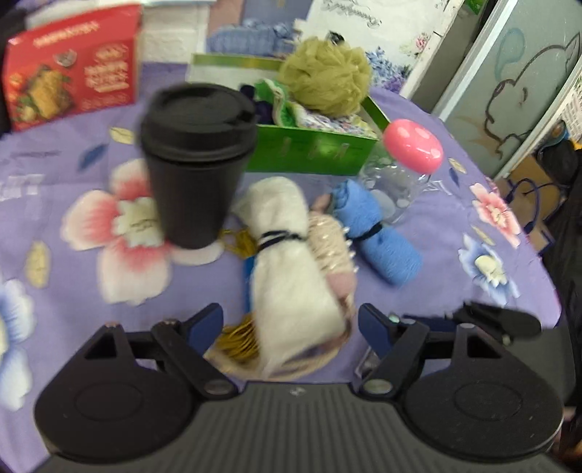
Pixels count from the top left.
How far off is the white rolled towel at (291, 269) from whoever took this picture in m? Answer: 0.180 m
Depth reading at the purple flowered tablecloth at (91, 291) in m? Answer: 0.166 m
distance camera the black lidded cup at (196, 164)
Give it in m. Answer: 0.147 m
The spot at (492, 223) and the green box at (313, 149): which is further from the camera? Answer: the spot at (492, 223)
